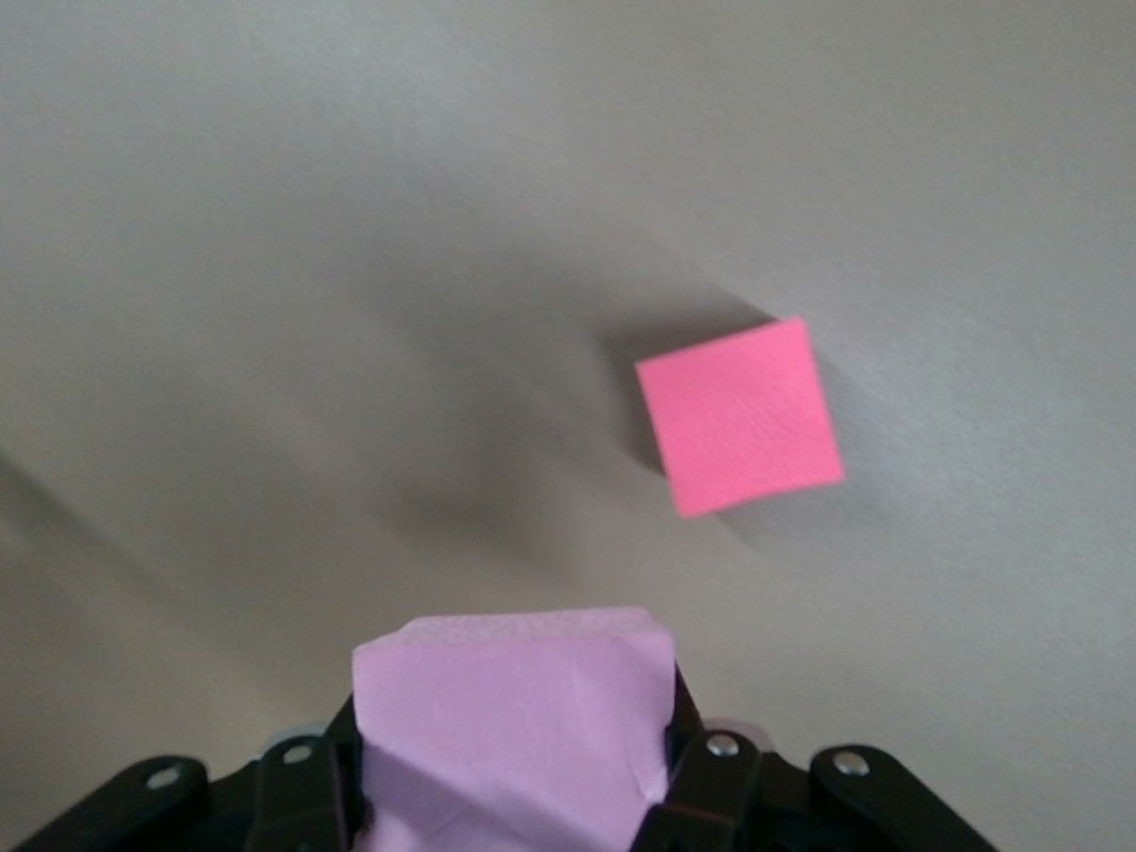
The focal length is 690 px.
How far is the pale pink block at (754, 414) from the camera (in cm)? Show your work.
Real size ≈ 5.9 cm
Endpoints: (659, 440), (822, 397)
Size in pixels = √((822 − 659)² + (440 − 397)²) = 169 px
Distance = focal length × real size / size in pixels = 690 × 5.9 / 169 = 24.1 cm
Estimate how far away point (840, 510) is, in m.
0.298
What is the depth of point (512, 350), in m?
0.318
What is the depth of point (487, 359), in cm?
32.1
